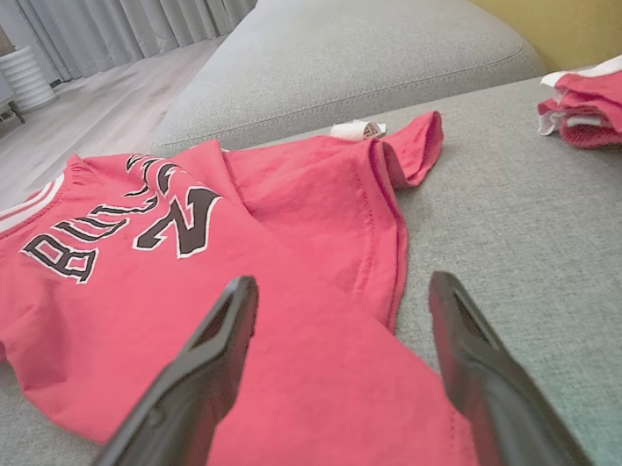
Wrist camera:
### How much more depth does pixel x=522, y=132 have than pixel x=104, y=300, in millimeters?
35 millimetres

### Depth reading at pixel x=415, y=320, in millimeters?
163 millimetres

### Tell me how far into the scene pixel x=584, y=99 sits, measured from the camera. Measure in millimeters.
203 millimetres

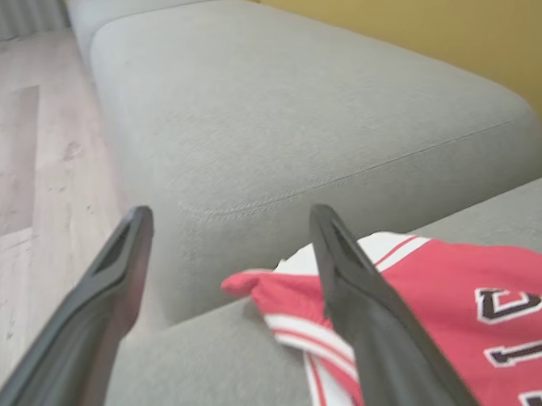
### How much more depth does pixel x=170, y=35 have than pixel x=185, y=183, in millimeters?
441 millimetres

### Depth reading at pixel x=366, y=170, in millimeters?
472 millimetres

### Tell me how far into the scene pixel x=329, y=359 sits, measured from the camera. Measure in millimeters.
217 millimetres

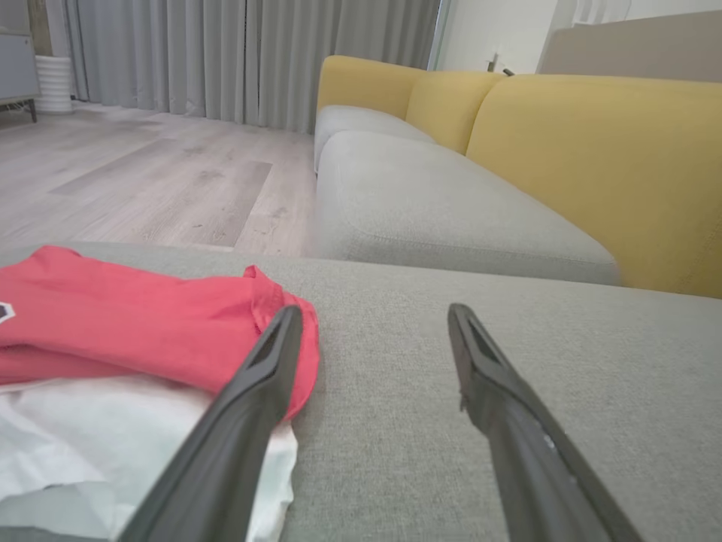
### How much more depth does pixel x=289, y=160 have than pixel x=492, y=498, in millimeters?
2230 millimetres

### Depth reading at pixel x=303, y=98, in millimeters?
3377 millimetres

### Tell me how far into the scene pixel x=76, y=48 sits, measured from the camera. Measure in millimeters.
3013 millimetres

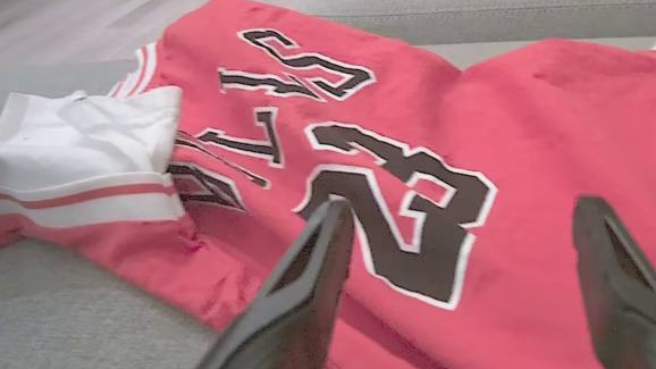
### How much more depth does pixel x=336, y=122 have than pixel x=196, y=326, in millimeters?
44 millimetres

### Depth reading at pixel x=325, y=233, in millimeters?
98 millimetres

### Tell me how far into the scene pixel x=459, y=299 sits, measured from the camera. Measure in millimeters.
172 millimetres

